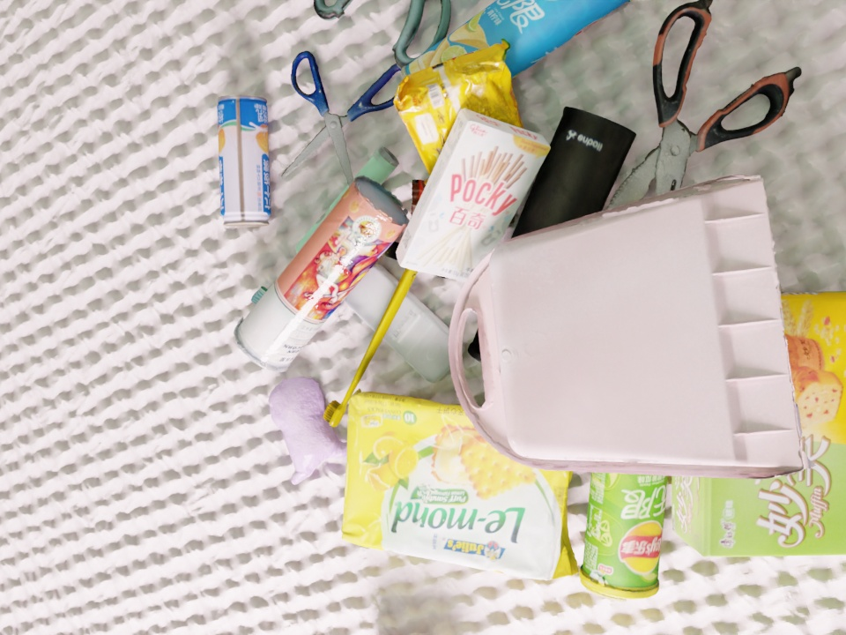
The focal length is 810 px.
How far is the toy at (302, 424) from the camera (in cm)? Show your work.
Edges: (284, 379), (313, 474)
True size across the view ≈ 10.6 cm
Apparent size = sqrt((313 - 284)^2 + (474 - 379)^2) = 99 px
Depth = focal length * true size / apparent size = 810 * 10.6 / 99 = 86.7 cm
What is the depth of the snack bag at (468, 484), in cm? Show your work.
Edges: (346, 463), (565, 505)
True size across the view ≈ 21.8 cm
Apparent size = sqrt((565 - 346)^2 + (505 - 463)^2) = 223 px
Depth = focal length * true size / apparent size = 810 * 21.8 / 223 = 79.2 cm
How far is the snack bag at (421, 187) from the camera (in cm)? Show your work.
Edges: (410, 200), (514, 219)
True size across the view ≈ 10.4 cm
Apparent size = sqrt((514 - 410)^2 + (219 - 200)^2) = 106 px
Depth = focal length * true size / apparent size = 810 * 10.4 / 106 = 79.5 cm
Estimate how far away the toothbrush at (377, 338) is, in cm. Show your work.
Edges: (409, 270), (328, 424)
True size across the view ≈ 17.7 cm
Apparent size = sqrt((409 - 328)^2 + (424 - 270)^2) = 174 px
Depth = focal length * true size / apparent size = 810 * 17.7 / 174 = 82.4 cm
